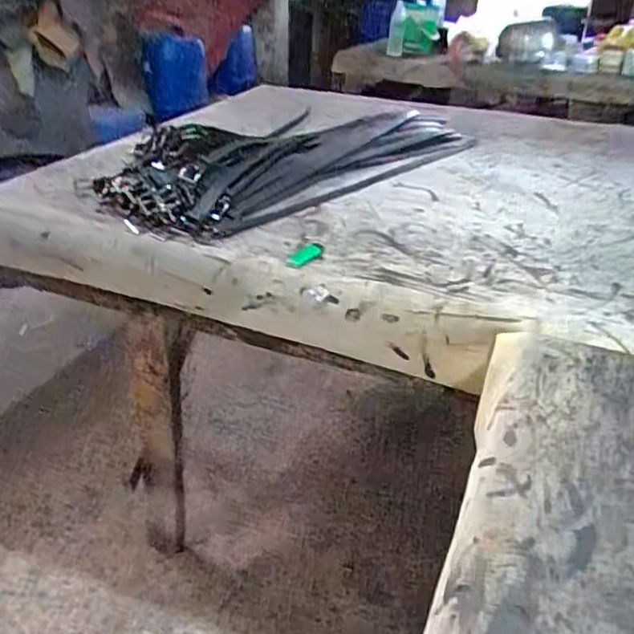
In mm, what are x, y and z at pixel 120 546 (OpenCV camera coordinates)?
(-448, 524, 1436)

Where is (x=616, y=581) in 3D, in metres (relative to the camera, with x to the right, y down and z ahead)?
(0.225, 0.198, 0.472)

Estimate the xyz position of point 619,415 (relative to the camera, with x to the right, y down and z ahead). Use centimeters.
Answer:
(30.3, 9.9, 63.2)

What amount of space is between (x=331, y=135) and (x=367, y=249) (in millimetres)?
485

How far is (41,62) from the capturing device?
2.40 metres

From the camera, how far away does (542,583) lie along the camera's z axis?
468 millimetres

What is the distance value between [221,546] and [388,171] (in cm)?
92.1

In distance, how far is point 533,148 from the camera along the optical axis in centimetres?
144.2

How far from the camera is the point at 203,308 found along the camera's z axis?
0.95m

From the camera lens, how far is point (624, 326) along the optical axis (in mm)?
798

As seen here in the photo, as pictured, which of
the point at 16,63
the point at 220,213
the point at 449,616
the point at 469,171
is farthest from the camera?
the point at 16,63

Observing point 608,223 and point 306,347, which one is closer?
point 306,347

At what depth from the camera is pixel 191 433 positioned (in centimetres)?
171.7

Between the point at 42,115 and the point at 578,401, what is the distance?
2.33 meters

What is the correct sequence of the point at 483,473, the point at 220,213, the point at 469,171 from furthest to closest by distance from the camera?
1. the point at 469,171
2. the point at 220,213
3. the point at 483,473

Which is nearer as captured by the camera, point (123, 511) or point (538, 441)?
point (538, 441)

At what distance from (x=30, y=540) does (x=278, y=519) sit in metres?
0.57

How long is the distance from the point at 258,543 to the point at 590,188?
105.9 cm

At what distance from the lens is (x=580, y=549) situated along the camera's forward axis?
0.49m

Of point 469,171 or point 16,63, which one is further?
point 16,63

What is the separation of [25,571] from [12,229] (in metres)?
0.79

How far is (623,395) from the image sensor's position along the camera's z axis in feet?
2.16

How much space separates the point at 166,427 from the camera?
4.073 feet
